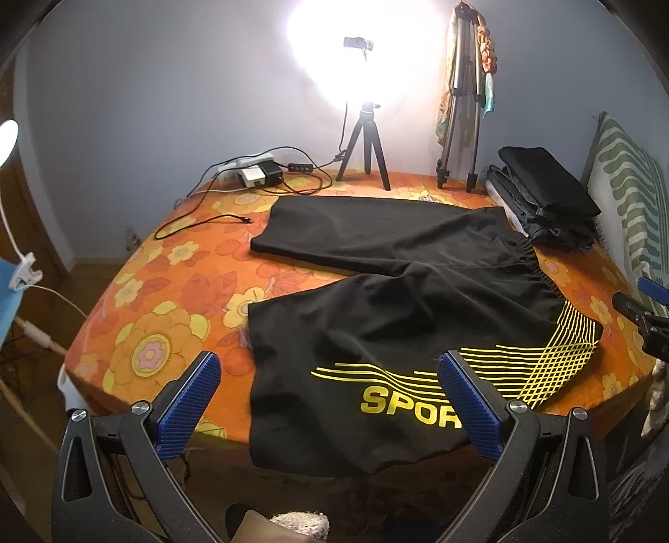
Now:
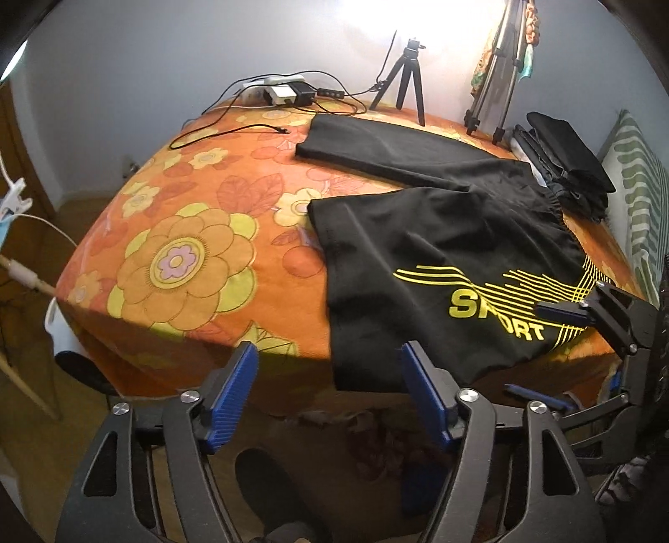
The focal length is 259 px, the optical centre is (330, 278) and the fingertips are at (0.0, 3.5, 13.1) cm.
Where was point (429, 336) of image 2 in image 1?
[333, 432]
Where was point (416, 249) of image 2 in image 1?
[334, 348]
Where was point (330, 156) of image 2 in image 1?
[278, 250]
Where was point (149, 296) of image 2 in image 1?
[131, 381]
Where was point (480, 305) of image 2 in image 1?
[390, 402]
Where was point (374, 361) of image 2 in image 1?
[281, 449]
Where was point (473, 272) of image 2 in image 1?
[400, 361]
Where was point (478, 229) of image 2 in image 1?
[412, 313]
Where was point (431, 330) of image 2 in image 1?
[336, 427]
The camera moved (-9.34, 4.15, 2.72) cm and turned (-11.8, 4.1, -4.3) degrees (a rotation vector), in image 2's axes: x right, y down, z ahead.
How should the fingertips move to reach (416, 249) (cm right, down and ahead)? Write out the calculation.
In image 1: (334, 348)
Lens distortion: small
With the camera's turn undone = (334, 348) rotated by (11.8, -4.1, 4.3) degrees = (312, 293)
Disparity in x = 312 - 416 = -104 px
Pixels from centre = 312 - 330 = -18 px
Depth = (focal length · move right - pixels from centre · move ahead) / disparity = (259 · (-9.34) - (-18) · 2.72) / (-104) = (-2419.06 - (-48.96)) / (-104) = -2370.1 / (-104) = 22.8 cm
Right of the camera ≈ 7.9 cm
Down from the camera ≈ -2.6 cm
Offset = (right, down, depth) - fingertips = (7.9, -2.6, 22.8) - (0.0, 3.5, 13.1) = (7.9, -6.1, 9.7) cm
Between the fingers? no
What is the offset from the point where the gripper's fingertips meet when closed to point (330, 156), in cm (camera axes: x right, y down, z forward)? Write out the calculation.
In image 1: (278, 250)
Lens distortion: small
With the camera's turn undone = (278, 250) rotated by (11.8, -4.1, 4.3) degrees = (260, 188)
Disparity in x = 260 - 330 = -70 px
Pixels from centre = 260 - 330 = -70 px
Depth = (focal length · move right - pixels from centre · move ahead) / disparity = (259 · (-9.34) - (-70) · 2.72) / (-70) = (-2419.06 - (-190.4)) / (-70) = -2228.66 / (-70) = 31.8 cm
Right of the camera ≈ -0.1 cm
Down from the camera ≈ -16.3 cm
Offset = (right, down, depth) - fingertips = (-0.1, -16.3, 31.8) - (0.0, 3.5, 13.1) = (-0.1, -19.8, 18.7) cm
Between the fingers? no
